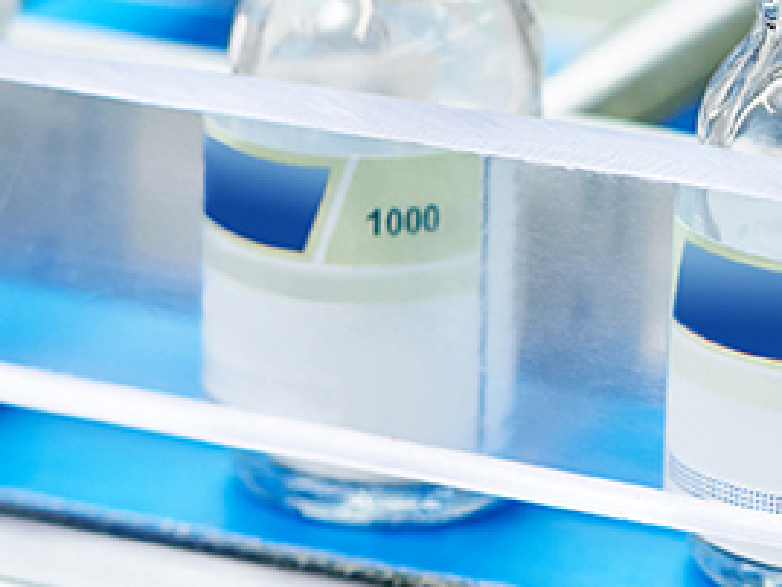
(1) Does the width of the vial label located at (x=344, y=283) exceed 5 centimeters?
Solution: No
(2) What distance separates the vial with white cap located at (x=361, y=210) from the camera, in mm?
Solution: About 311 millimeters from the camera.
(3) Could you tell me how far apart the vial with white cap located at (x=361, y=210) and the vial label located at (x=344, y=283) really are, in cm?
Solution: Just about 0.6 centimeters.
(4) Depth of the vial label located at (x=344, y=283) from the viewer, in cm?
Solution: I'd say 31.4 centimeters.
